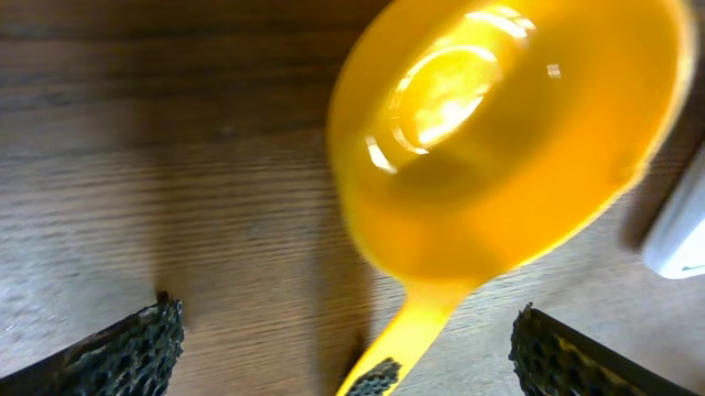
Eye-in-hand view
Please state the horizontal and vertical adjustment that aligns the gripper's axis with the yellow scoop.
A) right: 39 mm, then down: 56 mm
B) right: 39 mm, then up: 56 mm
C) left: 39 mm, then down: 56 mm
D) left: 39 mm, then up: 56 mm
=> B
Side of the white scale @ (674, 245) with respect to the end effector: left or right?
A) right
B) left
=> A
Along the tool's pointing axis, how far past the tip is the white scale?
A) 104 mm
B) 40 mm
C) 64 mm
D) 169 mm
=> B
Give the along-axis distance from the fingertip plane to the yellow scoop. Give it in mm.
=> 18 mm
